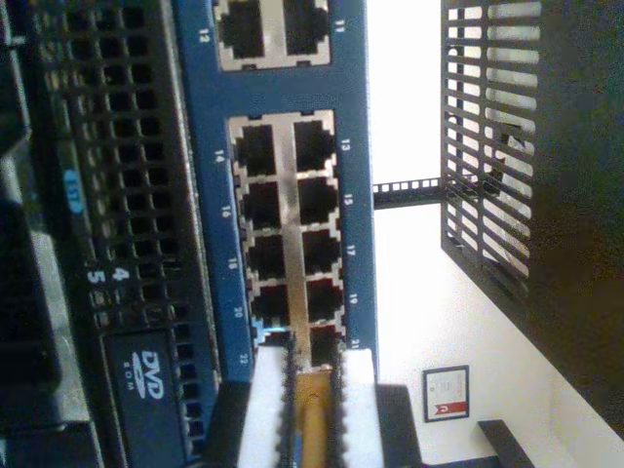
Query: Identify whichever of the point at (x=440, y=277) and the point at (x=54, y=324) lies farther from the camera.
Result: the point at (x=440, y=277)
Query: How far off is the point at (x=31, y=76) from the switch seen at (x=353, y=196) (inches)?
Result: 3.0 inches
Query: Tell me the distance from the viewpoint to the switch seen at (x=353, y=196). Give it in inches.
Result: 6.0 inches
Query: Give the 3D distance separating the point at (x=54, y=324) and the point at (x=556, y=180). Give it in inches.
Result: 12.2 inches
